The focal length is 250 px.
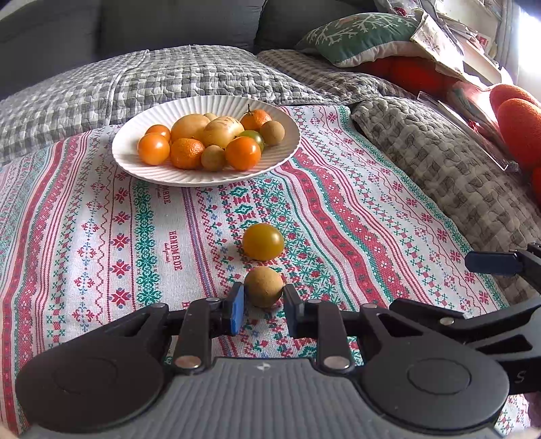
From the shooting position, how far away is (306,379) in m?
0.06

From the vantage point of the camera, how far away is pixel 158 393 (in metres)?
0.05

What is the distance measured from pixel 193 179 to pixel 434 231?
255mm

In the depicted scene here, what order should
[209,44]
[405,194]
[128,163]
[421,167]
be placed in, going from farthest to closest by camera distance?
1. [209,44]
2. [421,167]
3. [405,194]
4. [128,163]

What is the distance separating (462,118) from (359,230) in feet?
1.43

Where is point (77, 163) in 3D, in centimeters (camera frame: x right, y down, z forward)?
(-24.4, -8.9, 25.8)

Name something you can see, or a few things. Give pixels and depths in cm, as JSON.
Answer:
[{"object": "white ribbed plate", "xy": [135, 162], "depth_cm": 22.4}, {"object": "green cushion", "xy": [358, 37], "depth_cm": 40.8}, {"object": "small brown round fruit", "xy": [264, 286], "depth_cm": 15.2}, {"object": "yellow-orange tomato", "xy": [263, 241], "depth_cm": 18.9}]

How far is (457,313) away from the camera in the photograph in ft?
0.30

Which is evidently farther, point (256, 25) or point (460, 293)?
point (256, 25)

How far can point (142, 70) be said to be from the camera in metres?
0.38

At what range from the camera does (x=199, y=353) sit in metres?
0.07

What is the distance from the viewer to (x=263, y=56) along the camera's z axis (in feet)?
2.26

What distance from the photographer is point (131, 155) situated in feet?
0.77

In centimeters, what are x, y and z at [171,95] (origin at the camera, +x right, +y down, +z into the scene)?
(-14.7, -21.9, 34.6)

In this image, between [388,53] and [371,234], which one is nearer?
[371,234]

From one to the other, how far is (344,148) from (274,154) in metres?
0.14

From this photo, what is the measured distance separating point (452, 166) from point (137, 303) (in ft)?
1.28

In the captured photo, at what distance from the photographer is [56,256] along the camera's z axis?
0.17 meters
